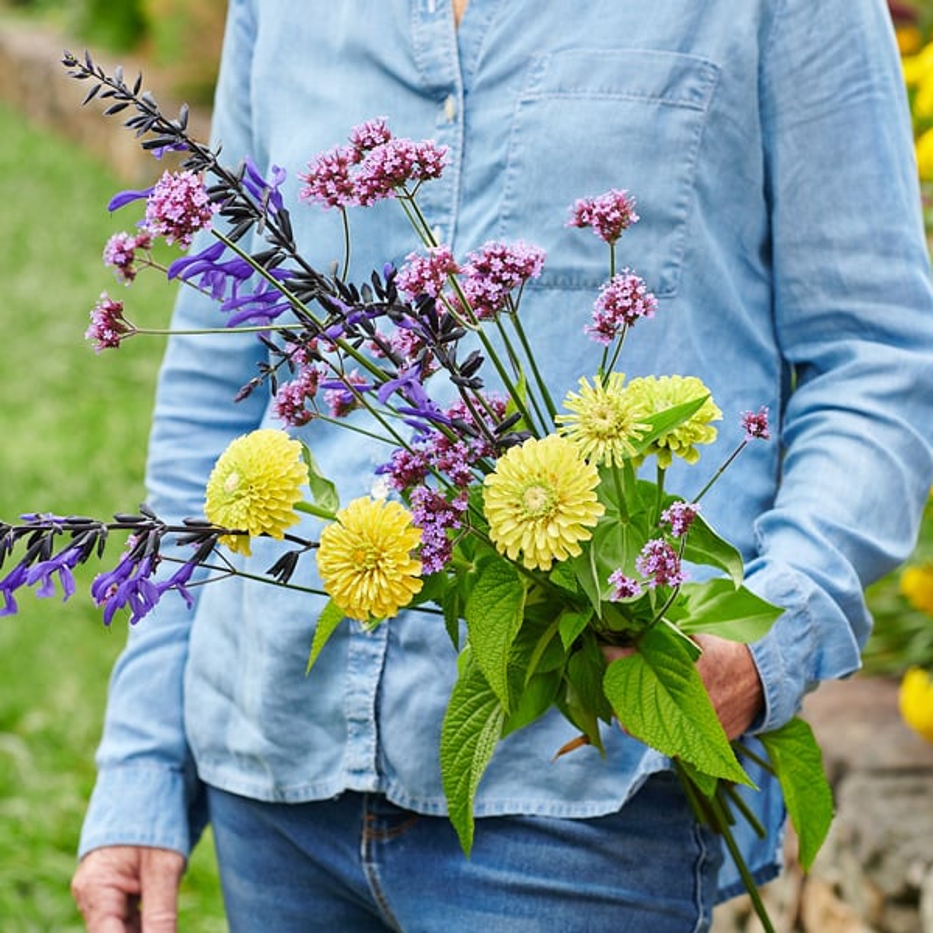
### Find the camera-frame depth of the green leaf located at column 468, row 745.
It's 53.5 inches away.

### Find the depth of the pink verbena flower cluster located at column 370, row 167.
It's 48.9 inches away.

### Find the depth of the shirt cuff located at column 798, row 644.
It's 58.0 inches away.

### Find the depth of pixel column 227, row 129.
It's 67.7 inches away.

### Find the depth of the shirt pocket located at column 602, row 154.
It's 59.6 inches away.

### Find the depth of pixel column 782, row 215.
It's 60.1 inches away.

